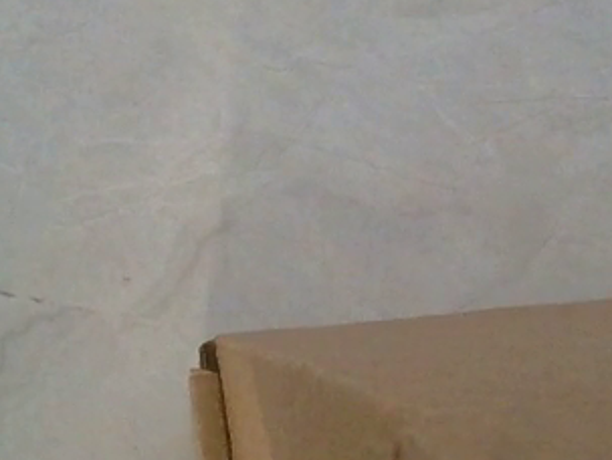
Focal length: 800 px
So how far is the point at 205,148 from the point at 180,176 (centimeters)? Number only.
1.4
So how far is the point at 83,109 from the point at 334,75 (centimeters)? Number only.
8.6
So how far is the point at 41,49 from the point at 598,23 (centimeters)? Number only.
21.2
I need to know which is nearer the camera, the point at 83,109 or the point at 598,23.
point at 83,109
Which has the lower depth value, the point at 205,148 or the point at 495,17?
point at 205,148
